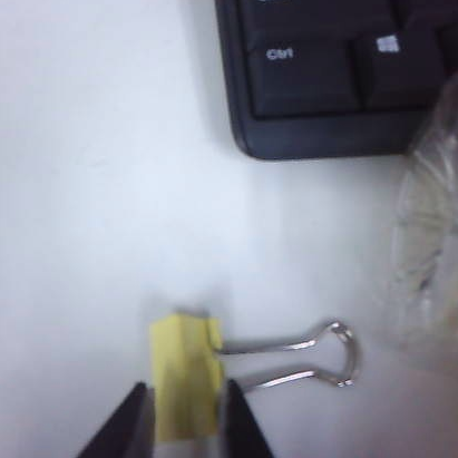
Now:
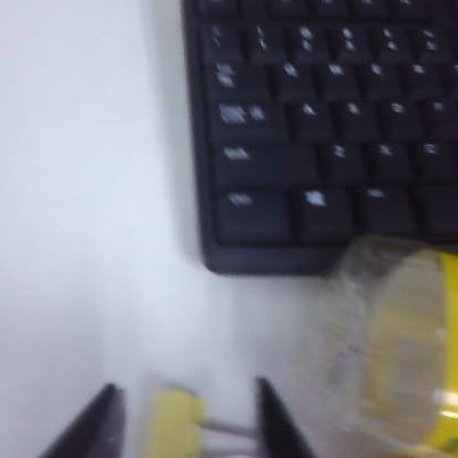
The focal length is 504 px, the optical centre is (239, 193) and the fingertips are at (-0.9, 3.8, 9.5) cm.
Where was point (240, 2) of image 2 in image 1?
out of view
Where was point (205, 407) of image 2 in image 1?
[225, 326]
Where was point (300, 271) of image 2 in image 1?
[370, 147]
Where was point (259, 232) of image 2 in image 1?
[309, 97]
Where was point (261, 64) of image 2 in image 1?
out of view
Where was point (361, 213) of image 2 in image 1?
[455, 61]
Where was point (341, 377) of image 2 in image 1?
[435, 278]
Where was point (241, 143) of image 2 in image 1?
out of view
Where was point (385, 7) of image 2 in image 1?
out of view
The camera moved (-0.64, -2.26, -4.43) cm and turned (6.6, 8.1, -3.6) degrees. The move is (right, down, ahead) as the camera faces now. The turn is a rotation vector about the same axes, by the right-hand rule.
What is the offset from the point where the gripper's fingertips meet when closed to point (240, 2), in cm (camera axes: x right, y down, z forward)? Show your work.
Match in image 1: out of view, so can't triangulate
Depth ≈ 21.5 cm
Right of the camera = (x − centre x) × depth ÷ focal length = (240 − 239) × 21.5 ÷ 504 = 0.0 cm
Down from the camera = (y − centre y) × depth ÷ focal length = (2 − 193) × 21.5 ÷ 504 = -8.1 cm
From the fingertips = (right, down, depth) − fingertips = (0.0, -8.1, 21.5) − (-0.9, 3.8, 9.5) = (0.9, -11.9, 12.0) cm
If I closed now, would that point be between the fingertips? no
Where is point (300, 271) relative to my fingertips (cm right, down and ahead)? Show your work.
Match in image 1: (370, 147)
Lens distortion: small
Without the rotation = (370, 147) rotated by (-6.6, -8.1, 3.6) degrees = (297, 212)
Shift in y = 212 − 271 = -59 px
Pixels from centre = 212 − 193 = 19 px
Depth = (focal length × move down − pixels from centre × move ahead) ÷ shift = (504 × (-2.26) − 19 × (-4.43)) ÷ (-59) = (-1139.04 − (-84.17)) ÷ (-59) = -1054.87 ÷ (-59) = 17.9 cm
Right of the camera = (x − centre x) × depth ÷ focal length = (300 − 239) × 17.9 ÷ 504 = 2.2 cm
Down from the camera = (y − centre y) × depth ÷ focal length = (271 − 193) × 17.9 ÷ 504 = 2.8 cm
From the fingertips = (right, down, depth) − fingertips = (2.2, 2.8, 17.9) − (-0.9, 3.8, 9.5) = (3.1, -1.0, 8.4) cm
If I closed now, would that point be between the fingertips? no
